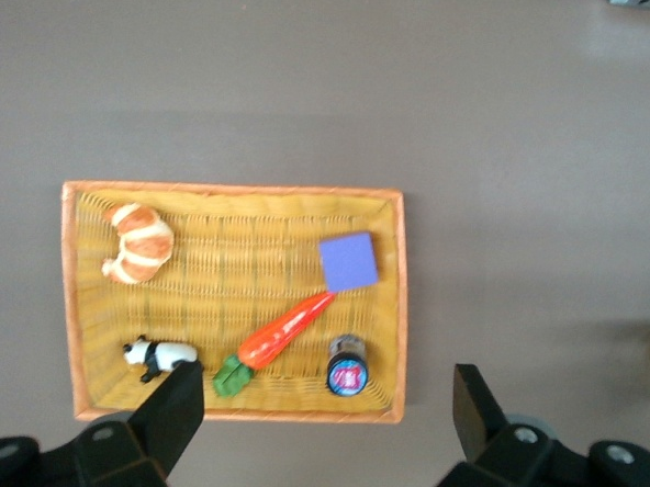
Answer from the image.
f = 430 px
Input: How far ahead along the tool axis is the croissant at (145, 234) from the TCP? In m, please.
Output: 0.34m
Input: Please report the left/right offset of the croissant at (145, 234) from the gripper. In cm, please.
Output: Left: 24cm
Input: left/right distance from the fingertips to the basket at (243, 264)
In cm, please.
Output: Left: 14cm
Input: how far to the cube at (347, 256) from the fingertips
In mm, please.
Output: 338mm
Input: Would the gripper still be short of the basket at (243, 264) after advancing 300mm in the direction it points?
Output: Yes
